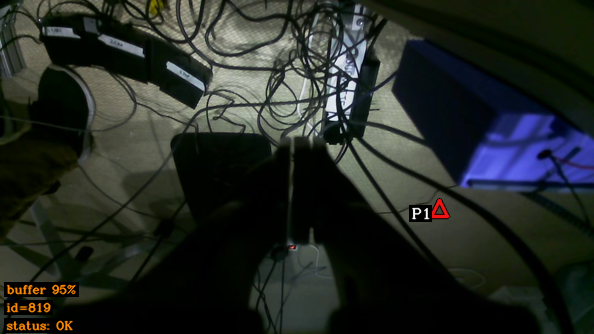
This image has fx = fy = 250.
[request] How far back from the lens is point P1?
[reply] That's 54.3 cm.
